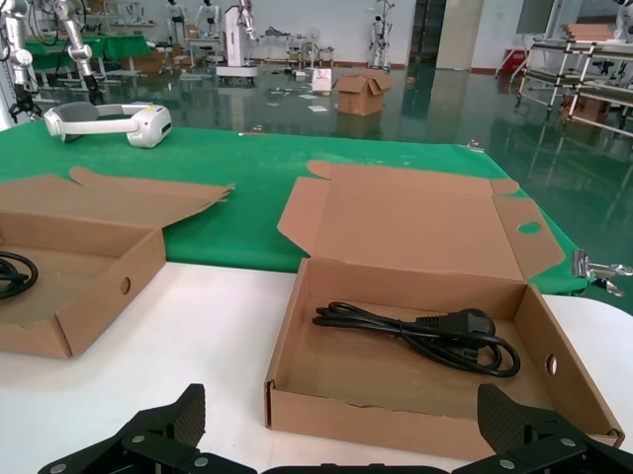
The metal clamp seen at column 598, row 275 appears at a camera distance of 50 cm.
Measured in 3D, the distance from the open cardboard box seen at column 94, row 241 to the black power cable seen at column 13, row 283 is 10 cm.
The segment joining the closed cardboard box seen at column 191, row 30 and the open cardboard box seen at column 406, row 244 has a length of 695 cm.
